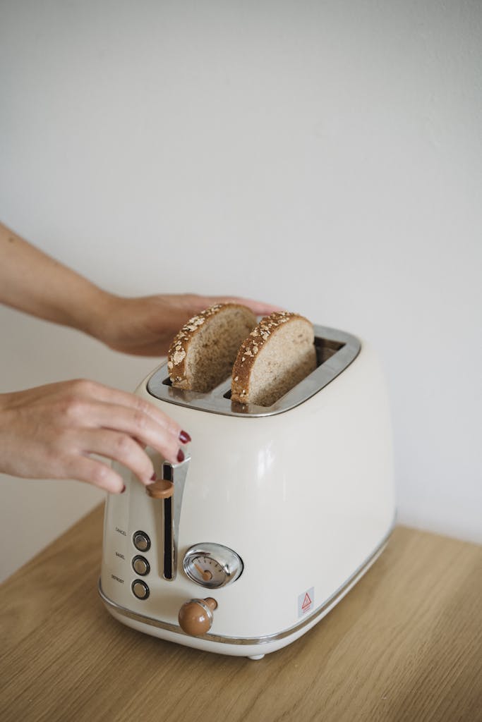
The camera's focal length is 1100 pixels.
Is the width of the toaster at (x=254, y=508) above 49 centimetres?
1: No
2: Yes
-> 1
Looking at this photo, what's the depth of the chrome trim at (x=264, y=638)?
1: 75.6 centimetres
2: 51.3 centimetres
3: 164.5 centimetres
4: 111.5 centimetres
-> 1
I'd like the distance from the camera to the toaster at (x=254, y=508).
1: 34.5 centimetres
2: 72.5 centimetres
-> 2
